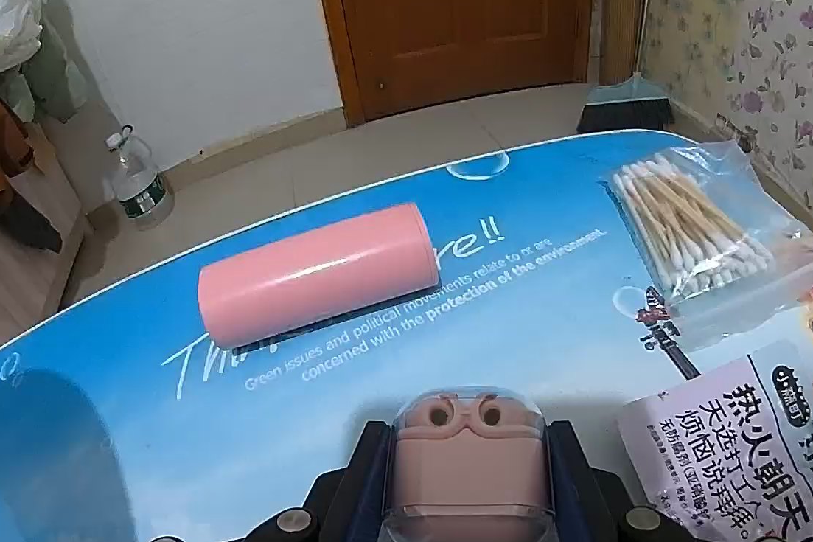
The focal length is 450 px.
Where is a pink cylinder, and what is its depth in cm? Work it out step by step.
Location: (315, 274)
Edge pixels: (302, 233), (330, 321)
Apparent span = sqrt((330 - 302)**2 + (321 - 233)**2) = 92 px
Physical span ~ 3.3 cm
Depth = focal length * physical span / apparent span = 450 * 3.3 / 92 = 16.1 cm
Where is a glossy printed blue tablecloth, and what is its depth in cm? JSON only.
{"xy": [101, 406], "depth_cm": 14.4}
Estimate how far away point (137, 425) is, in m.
0.139
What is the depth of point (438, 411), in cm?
10.9
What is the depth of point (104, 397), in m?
0.147
